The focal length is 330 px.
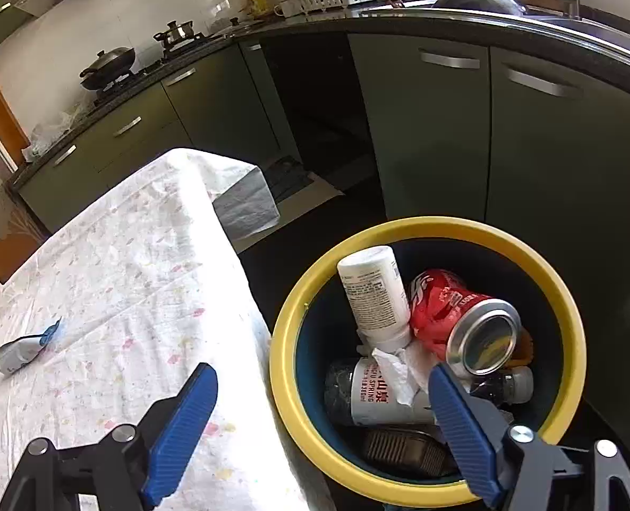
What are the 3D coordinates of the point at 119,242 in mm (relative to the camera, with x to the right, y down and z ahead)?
(-221, -19, 323)

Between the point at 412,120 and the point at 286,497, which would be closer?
the point at 286,497

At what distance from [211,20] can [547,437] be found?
85.30 inches

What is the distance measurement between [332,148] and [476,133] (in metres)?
0.674

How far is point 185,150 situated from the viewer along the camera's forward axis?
411 mm

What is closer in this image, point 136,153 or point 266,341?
point 266,341

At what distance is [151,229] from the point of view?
0.315 metres

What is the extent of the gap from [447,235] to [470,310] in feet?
0.296

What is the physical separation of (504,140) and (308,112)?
805 millimetres

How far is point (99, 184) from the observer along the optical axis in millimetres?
1283

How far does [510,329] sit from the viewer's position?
0.636 ft

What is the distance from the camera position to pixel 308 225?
1.308 meters

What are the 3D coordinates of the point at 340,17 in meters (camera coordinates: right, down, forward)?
(0.058, -0.586, 0.643)

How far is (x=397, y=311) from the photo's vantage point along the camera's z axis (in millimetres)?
245

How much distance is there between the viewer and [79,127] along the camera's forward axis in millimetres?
1098

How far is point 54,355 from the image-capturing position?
0.232m

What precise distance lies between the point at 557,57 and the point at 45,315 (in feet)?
2.351

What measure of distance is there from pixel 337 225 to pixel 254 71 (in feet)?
2.662

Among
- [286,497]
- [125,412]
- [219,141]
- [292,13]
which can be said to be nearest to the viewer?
[286,497]

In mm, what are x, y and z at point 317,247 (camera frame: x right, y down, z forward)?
(9, -30, 1205)

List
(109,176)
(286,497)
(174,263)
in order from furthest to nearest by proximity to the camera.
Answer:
(109,176) → (174,263) → (286,497)

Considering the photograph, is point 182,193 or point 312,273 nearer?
point 312,273

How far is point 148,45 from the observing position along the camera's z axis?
1.402 m
